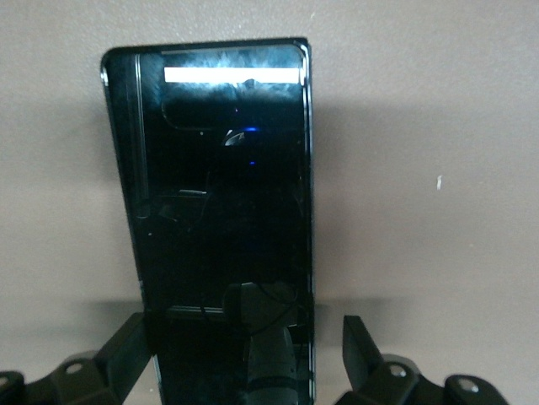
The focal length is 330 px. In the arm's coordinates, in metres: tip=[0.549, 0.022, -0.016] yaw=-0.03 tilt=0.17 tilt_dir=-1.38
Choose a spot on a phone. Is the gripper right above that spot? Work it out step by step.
Phone: pixel (210, 118)
Spot straight below the gripper: (250, 322)
Error right in the image ~ -0.011 m
Error up in the image ~ 0.100 m
Image right, in the arm's axes = (cos(yaw), sin(yaw)) = (cos(-0.03), sin(-0.03)) = (1.000, -0.030)
Image up, in the arm's axes = (-sin(yaw), cos(yaw)) = (0.030, 1.000)
Move = error right * image right + error up * image up = -0.011 * (1.000, -0.030) + 0.100 * (0.030, 1.000) = (-0.008, 0.100) m
New position = tip + move = (0.549, 0.022) + (-0.008, 0.100) = (0.541, 0.122) m
Length of the move = sqrt((-0.008)**2 + 0.100**2) = 0.100 m
Lined up (within 0.02 m)? 0.100 >= 0.02, so no
